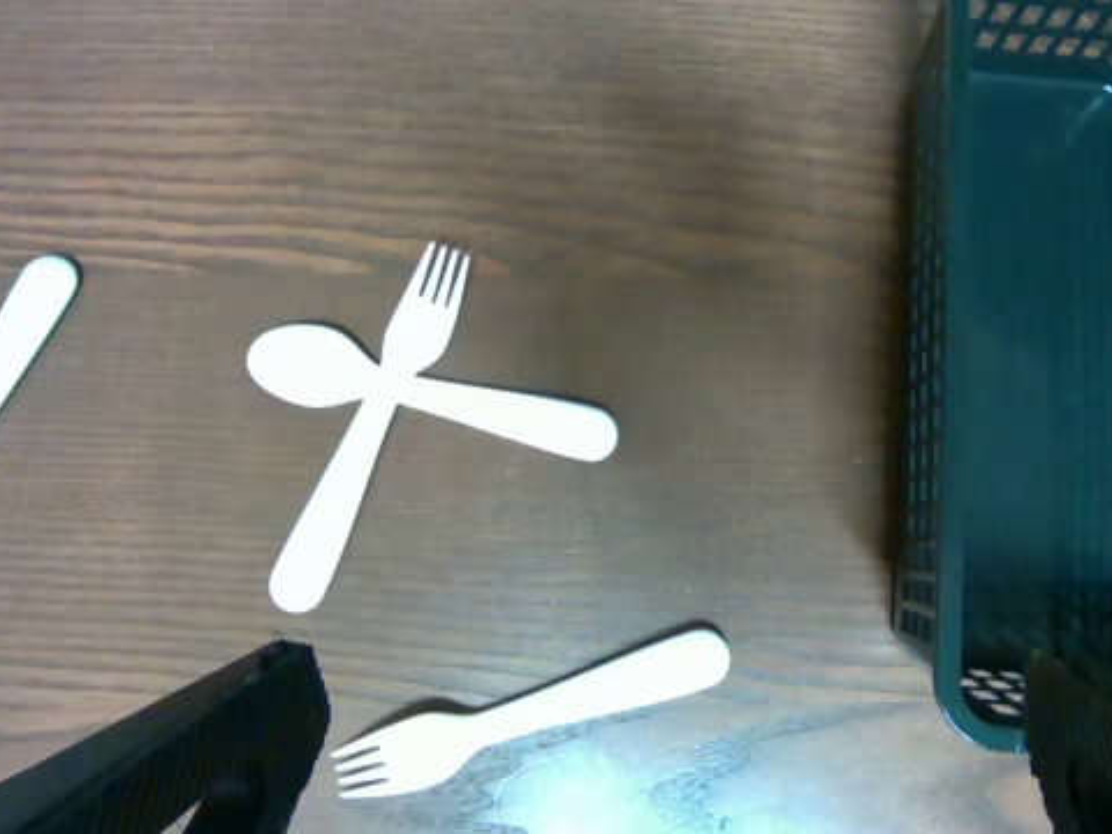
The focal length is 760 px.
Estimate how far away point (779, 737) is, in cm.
29.9
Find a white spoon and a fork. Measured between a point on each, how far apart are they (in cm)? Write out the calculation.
White spoon: at (311, 367), depth ≈ 31.8 cm
Fork: at (408, 756), depth ≈ 29.2 cm
Offset in the image plane ≈ 16.2 cm
Depth offset = 31.8 - 29.2 = 2.6 cm
Straight-line distance = sqrt(offset in the image plane^2 + depth offset^2) = sqrt(16.2^2 + 2.6^2) = 16.4 cm
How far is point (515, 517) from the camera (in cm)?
31.1
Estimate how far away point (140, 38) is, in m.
0.34
